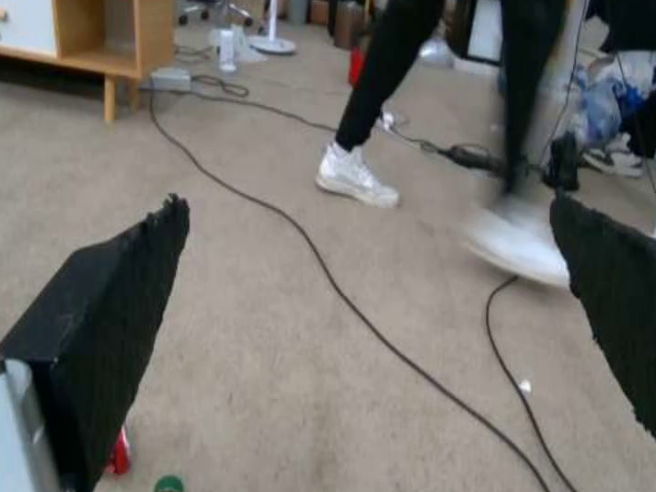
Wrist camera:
[request] For my depth test, please say which of point [320, 344] and point [90, 179] is the farther object. Tell me briefly.
[reply] It would be point [90, 179].
[request] between point [327, 318] and point [189, 91] which is further from camera
Tell me briefly.
[reply] I'd go with point [189, 91].
[request] Guess how far point [477, 107] is from the lens. Measure in centimetres. Round it. Tell me briefly.
[reply] Roughly 252 centimeters from the viewpoint.
[request] Give the depth of point [160, 488] relative to the camera. Measure in centimetres. Round it. Tell me briefly.
[reply] About 59 centimeters from the camera.
[request] How far does the camera sit from point [132, 62]? Measure in centimetres. Round it. Tell me briefly.
[reply] The camera is 161 centimeters from point [132, 62].
